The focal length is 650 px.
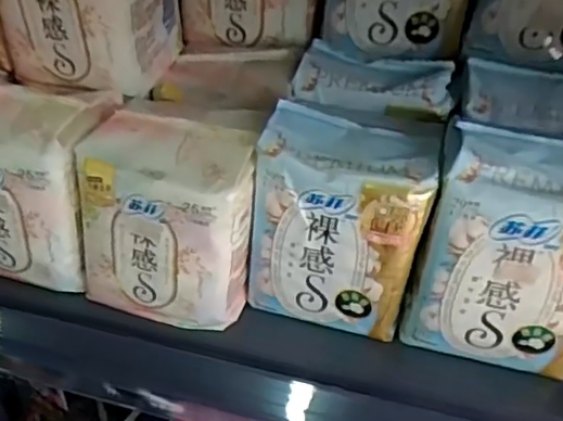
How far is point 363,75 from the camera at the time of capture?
0.428 m

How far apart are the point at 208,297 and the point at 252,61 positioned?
180 millimetres

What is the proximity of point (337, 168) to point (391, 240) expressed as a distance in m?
0.049

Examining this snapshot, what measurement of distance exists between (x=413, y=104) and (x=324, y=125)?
71 millimetres

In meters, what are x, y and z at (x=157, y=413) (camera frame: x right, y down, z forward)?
(-0.089, 0.148, 0.455)

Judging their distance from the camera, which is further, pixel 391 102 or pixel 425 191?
pixel 391 102

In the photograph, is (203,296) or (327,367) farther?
(327,367)

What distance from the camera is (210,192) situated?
0.345 meters

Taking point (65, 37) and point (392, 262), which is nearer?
point (392, 262)

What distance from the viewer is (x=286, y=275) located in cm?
39.1

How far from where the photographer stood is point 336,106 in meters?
0.429

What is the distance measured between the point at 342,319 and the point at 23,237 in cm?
20.4

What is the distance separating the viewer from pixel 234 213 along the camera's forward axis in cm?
35.6

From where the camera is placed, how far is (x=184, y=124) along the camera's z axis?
0.377 metres

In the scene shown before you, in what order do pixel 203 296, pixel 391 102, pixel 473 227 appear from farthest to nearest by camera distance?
1. pixel 391 102
2. pixel 203 296
3. pixel 473 227

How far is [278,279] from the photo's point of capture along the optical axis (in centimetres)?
39.4

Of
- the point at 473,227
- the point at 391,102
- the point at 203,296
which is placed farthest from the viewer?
the point at 391,102

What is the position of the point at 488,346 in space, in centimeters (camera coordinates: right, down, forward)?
(11.8, 7.8, 37.9)

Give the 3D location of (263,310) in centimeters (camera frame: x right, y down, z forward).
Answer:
(-1.2, 6.5, 41.7)

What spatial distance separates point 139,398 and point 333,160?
0.747 ft

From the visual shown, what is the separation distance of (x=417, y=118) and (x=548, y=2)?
0.381 ft

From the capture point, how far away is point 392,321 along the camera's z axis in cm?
40.1

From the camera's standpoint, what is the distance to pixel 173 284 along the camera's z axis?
381 mm
